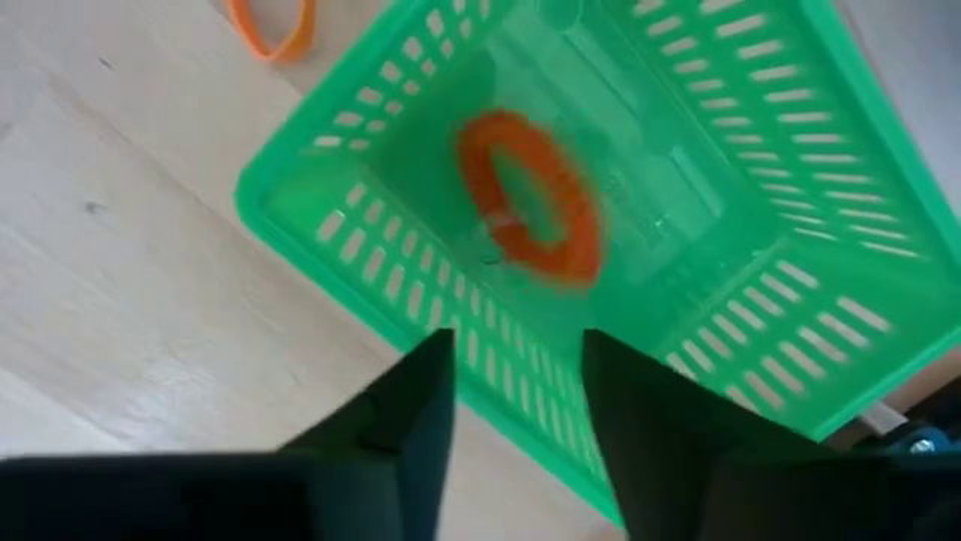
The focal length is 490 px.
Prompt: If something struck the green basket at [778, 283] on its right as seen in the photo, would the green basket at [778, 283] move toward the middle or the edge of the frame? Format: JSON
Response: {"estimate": "the middle"}

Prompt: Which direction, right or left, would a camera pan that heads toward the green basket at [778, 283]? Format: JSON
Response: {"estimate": "right"}

